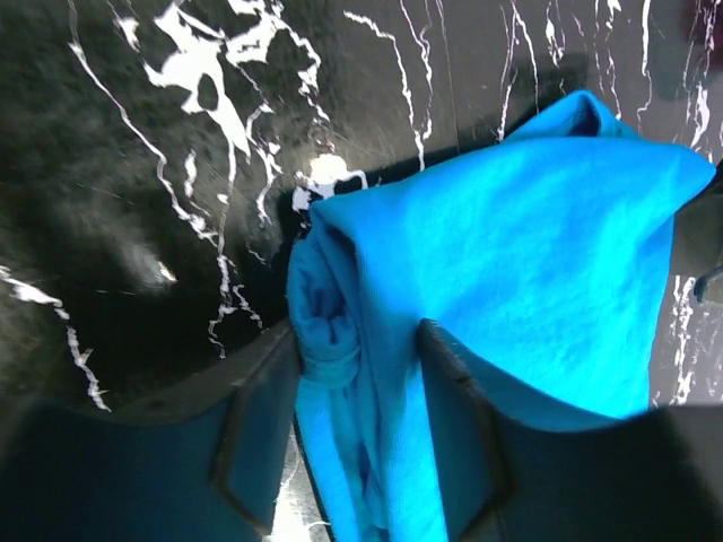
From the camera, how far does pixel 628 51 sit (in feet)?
0.795

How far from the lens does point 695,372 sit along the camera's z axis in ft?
1.393

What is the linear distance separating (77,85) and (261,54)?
49mm

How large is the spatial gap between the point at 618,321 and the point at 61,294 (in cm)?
21.6

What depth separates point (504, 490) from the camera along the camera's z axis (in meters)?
0.064

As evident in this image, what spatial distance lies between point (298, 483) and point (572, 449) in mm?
145

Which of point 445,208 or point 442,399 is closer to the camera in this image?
point 442,399

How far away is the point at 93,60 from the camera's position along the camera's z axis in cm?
10.5

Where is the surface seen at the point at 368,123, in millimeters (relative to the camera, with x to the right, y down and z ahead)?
(2, -53, 154)

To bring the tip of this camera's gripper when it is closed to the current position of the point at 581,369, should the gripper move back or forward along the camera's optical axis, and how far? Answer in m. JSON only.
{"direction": "forward", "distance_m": 0.042}

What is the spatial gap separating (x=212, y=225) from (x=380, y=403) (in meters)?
0.074

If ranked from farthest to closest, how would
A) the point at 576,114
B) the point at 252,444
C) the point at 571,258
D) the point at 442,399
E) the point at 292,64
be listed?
the point at 576,114 → the point at 571,258 → the point at 292,64 → the point at 442,399 → the point at 252,444

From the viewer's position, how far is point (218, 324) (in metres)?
0.137

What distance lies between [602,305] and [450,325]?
0.089 m

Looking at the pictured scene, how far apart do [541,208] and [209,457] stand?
147mm

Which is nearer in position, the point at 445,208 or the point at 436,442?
the point at 436,442

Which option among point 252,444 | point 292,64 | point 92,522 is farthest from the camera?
point 292,64

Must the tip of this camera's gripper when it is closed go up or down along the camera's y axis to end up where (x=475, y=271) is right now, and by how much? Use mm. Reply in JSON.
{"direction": "up", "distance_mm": 21}

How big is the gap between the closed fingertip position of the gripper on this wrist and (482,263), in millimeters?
50

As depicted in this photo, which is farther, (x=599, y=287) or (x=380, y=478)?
(x=599, y=287)

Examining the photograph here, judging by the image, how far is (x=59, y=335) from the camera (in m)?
0.112

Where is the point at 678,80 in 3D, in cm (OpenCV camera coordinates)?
(20.6, -12.7, 28.4)

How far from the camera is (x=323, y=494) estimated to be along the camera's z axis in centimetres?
16.3

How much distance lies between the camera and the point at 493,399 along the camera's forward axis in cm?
8.1

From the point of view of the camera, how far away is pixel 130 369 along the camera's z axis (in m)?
0.124

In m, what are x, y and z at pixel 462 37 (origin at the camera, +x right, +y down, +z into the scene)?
(0.039, -0.093, 0.171)

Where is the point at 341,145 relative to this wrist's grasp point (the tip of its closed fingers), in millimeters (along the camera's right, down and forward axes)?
(-5, -63, 0)
